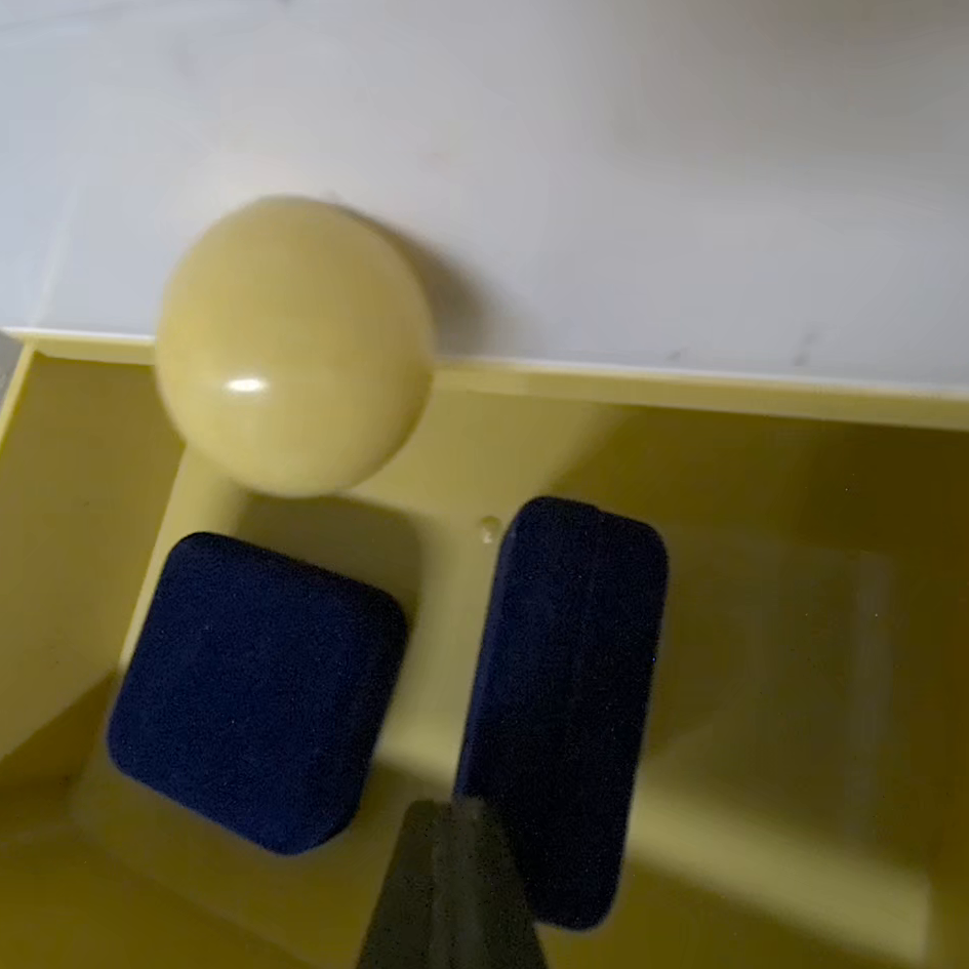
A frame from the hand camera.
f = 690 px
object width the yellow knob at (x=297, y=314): 3 centimetres
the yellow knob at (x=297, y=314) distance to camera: 6 centimetres
